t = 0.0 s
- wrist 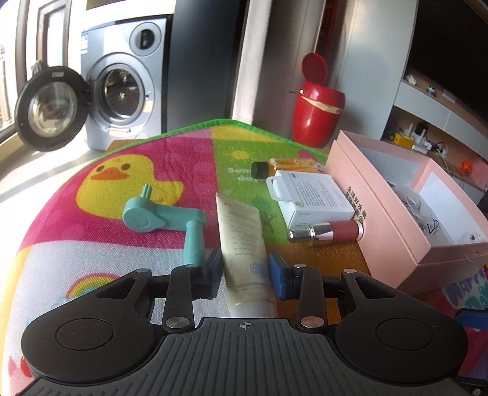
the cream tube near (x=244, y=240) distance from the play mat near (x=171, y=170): 152 millimeters
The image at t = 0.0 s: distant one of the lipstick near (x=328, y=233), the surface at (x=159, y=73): the surface at (x=159, y=73)
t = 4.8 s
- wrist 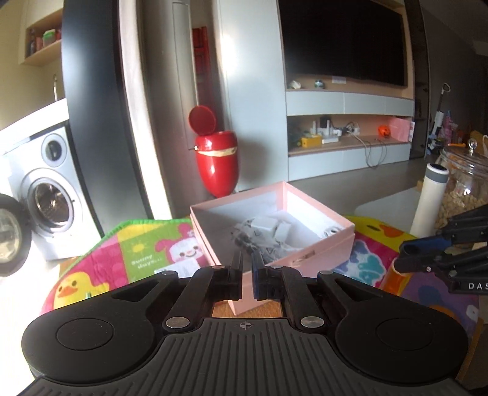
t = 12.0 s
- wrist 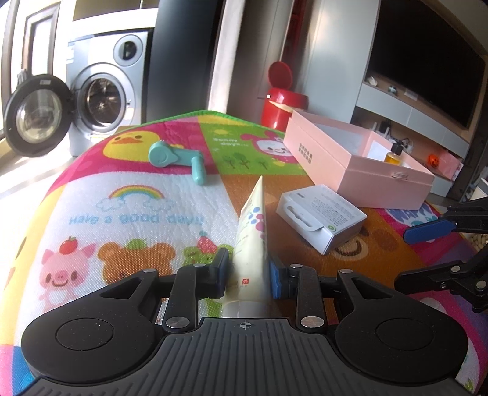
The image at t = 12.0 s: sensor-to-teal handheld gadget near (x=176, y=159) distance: 266 millimeters
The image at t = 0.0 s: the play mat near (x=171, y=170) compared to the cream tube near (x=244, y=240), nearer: the cream tube
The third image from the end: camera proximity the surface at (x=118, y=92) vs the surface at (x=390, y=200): the surface at (x=390, y=200)
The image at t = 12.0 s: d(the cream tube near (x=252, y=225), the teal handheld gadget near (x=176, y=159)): 160 millimeters
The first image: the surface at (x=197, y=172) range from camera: 265 millimeters
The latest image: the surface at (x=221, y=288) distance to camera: 104 millimeters
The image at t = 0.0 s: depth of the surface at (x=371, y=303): 63 millimeters
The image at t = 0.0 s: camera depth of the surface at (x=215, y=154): 304 millimeters
